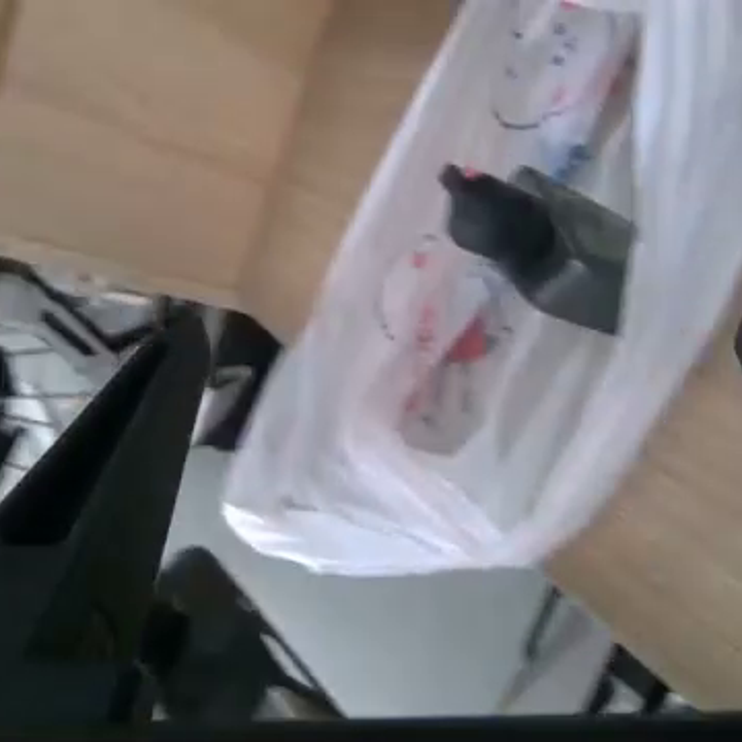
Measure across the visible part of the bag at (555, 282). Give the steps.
Real size ≈ 19.8 cm
Endpoints: (370, 187), (696, 355)
Size in pixels = √((696 − 370)² + (355 − 187)²) = 367 px
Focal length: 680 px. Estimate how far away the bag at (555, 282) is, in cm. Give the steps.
Depth = focal length × real size / size in pixels = 680 × 19.8 / 367 = 36.7 cm
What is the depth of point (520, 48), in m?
0.359
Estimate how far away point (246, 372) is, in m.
1.680
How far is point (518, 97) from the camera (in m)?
0.380
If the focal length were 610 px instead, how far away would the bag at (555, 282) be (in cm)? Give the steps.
Depth = focal length × real size / size in pixels = 610 × 19.8 / 367 = 32.9 cm
